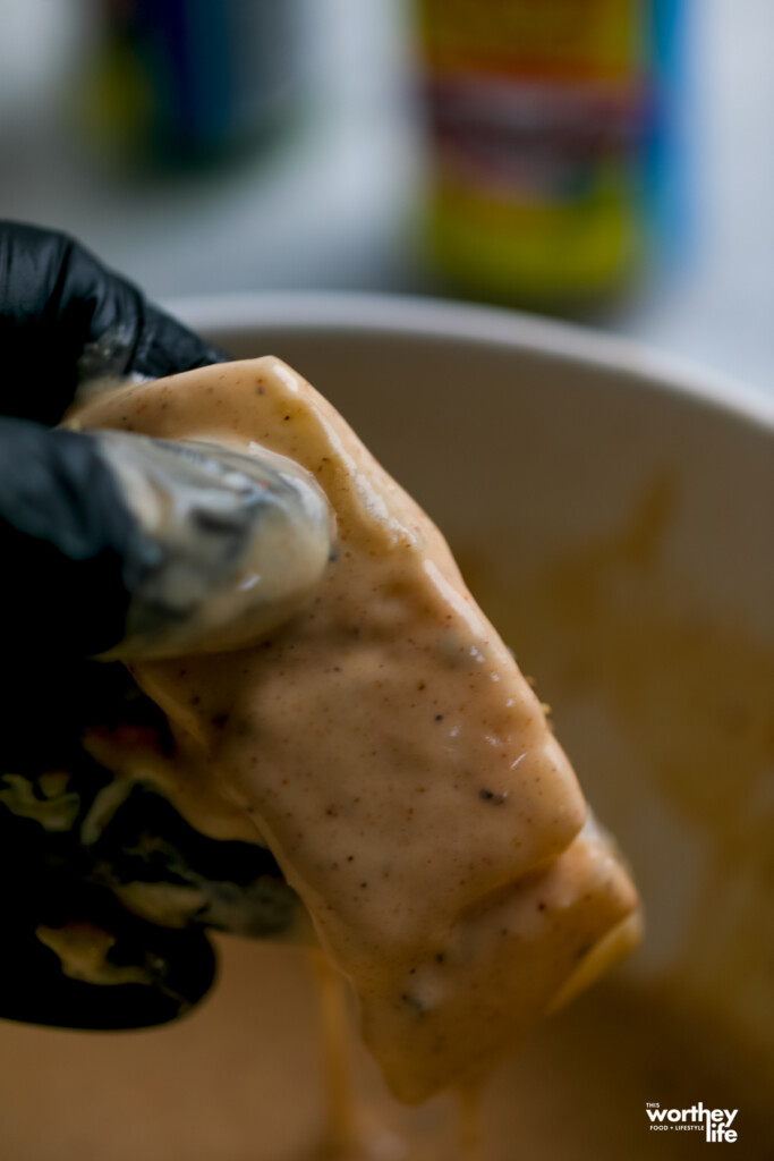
[request] the depth at the battered fish fillet?
Options: 0.535m | 0.283m
[reply] 0.283m
[request] Guess how far the spot at <427, 959> is from the lens.
Options: 0.291m | 0.170m
[reply] 0.291m
[request] what is distance of the spot at <538, 798> to the camera
Options: 0.169m | 0.285m | 0.100m
[reply] 0.285m
[request] Let me know the depth of the spot at <449, 620>.
Options: 0.284m | 0.449m | 1.123m | 0.710m
[reply] 0.284m
